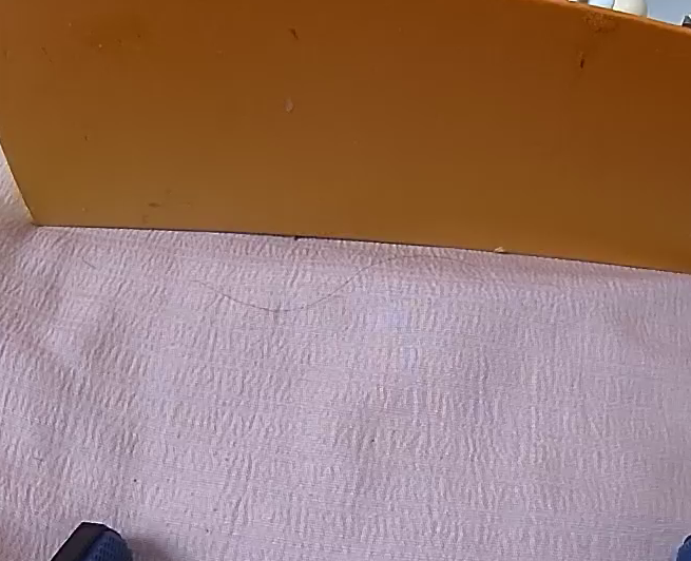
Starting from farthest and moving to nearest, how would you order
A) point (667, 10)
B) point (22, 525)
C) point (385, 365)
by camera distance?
1. point (667, 10)
2. point (385, 365)
3. point (22, 525)

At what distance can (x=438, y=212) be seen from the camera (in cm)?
13.5

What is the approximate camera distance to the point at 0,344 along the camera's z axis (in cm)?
12.2

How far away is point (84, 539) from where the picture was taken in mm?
90

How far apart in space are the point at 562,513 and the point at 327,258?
0.071m

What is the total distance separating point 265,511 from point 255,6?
3.31 inches

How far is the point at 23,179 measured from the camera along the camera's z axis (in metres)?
0.134

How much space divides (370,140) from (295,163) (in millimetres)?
16

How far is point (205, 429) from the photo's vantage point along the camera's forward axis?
11.4 cm

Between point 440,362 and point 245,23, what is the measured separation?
2.83 inches

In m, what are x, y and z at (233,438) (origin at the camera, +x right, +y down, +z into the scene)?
(-0.020, 0.028, 0.113)

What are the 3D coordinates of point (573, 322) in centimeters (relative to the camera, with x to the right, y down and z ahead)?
(4.8, 0.8, 13.0)

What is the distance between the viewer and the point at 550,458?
111mm

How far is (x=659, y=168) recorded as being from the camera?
119 millimetres

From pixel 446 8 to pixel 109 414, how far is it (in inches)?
3.65

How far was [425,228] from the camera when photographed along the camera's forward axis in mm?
139

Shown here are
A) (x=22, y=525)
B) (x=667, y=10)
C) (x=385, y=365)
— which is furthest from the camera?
(x=667, y=10)

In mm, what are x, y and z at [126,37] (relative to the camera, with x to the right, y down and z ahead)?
(-39, -44, 105)

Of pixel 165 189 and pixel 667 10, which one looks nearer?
pixel 165 189

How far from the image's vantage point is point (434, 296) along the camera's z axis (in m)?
0.133

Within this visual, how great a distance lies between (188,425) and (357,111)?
0.065 metres

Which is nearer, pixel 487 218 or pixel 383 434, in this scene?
pixel 383 434
